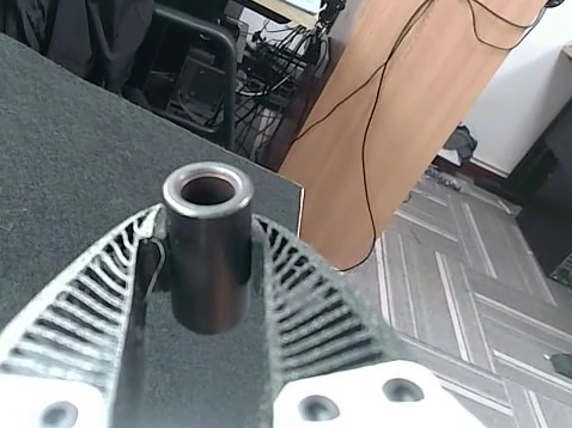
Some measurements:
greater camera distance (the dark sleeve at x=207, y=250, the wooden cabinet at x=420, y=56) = wooden cabinet
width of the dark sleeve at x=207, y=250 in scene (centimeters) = 1.9
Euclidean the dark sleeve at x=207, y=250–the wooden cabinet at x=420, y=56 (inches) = 53.1
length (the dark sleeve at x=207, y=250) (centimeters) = 4.3
